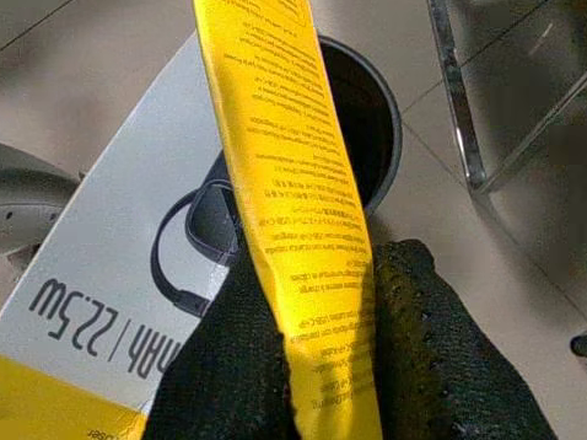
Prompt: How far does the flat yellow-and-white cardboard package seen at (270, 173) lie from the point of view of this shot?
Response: 7.9 cm.

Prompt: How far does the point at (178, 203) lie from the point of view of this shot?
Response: 12.6 cm.

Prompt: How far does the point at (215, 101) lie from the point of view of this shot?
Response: 7.8 cm.

